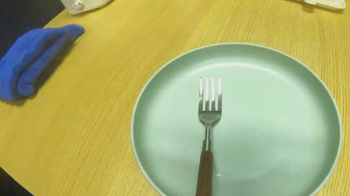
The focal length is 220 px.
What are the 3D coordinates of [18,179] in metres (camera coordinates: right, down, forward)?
(-0.239, 0.118, 0.252)

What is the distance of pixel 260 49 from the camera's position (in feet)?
0.822

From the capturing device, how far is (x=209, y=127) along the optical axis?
22.0 centimetres

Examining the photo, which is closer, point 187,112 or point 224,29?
point 187,112

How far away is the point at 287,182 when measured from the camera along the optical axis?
0.167 meters

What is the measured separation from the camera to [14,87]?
1.042ft

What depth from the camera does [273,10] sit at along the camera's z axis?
352 mm

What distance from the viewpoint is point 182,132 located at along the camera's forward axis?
0.749ft

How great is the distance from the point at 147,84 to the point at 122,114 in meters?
0.058

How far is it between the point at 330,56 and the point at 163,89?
0.775 feet

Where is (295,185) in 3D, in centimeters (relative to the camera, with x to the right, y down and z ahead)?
(10.6, 8.4, 16.0)

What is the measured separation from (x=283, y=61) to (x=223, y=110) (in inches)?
3.93

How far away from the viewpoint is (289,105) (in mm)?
219

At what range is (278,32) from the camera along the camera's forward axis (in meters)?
0.307

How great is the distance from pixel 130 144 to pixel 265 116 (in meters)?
0.150

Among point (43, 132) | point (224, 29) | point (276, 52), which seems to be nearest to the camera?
point (276, 52)

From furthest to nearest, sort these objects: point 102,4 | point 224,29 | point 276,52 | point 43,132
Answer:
1. point 102,4
2. point 224,29
3. point 43,132
4. point 276,52

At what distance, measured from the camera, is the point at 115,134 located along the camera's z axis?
25.3cm

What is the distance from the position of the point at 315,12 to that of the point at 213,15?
0.641ft

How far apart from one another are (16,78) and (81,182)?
24.8 cm

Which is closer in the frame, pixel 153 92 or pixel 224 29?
pixel 153 92

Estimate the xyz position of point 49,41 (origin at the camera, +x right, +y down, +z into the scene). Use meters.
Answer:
(-0.223, -0.131, 0.351)

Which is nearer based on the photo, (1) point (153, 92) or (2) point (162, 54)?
(1) point (153, 92)
